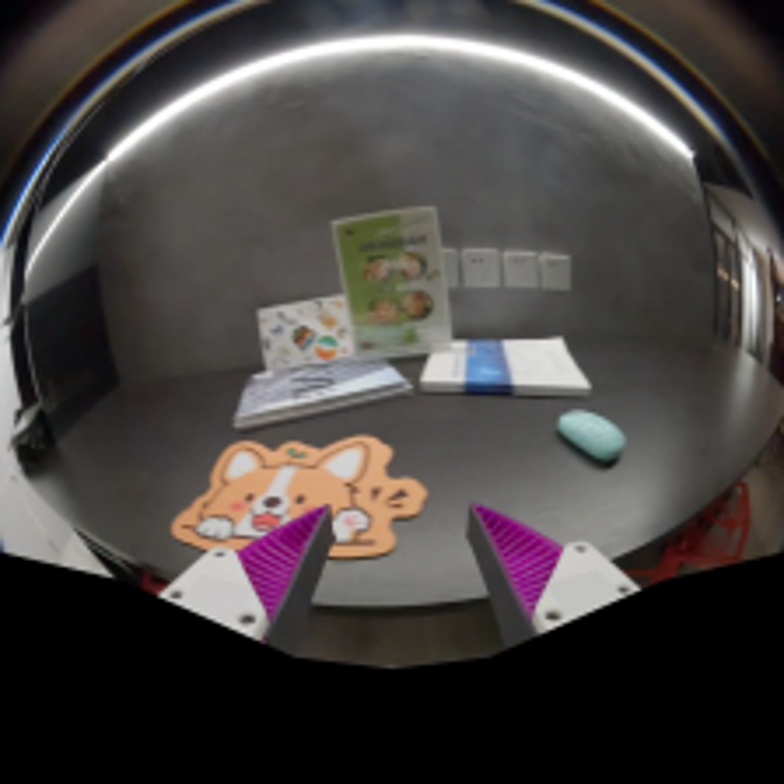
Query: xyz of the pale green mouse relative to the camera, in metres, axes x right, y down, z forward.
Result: (0.246, 0.055, 0.314)
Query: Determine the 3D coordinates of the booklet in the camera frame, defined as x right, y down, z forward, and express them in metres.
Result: (0.216, -0.047, 0.538)
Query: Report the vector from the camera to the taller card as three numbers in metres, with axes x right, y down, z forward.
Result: (0.002, -0.229, 0.594)
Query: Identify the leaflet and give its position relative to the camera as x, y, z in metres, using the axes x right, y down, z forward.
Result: (-0.190, -0.130, 0.678)
